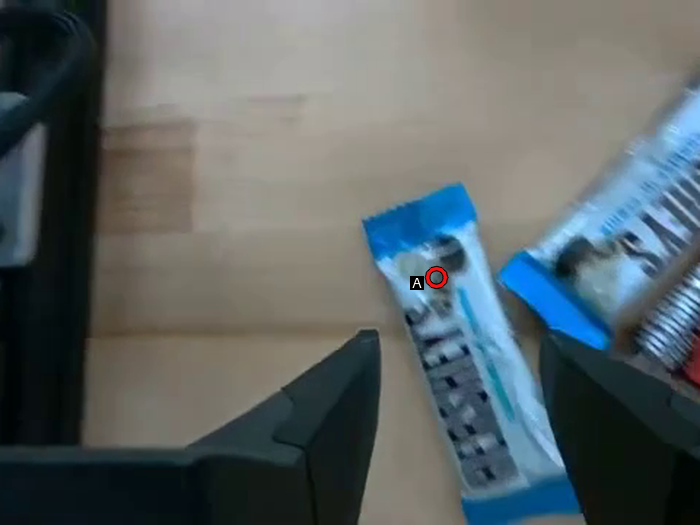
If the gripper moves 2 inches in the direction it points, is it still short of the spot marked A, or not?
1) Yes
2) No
2
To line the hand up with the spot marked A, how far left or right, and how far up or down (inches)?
0.2 inches left and 0.3 inches up
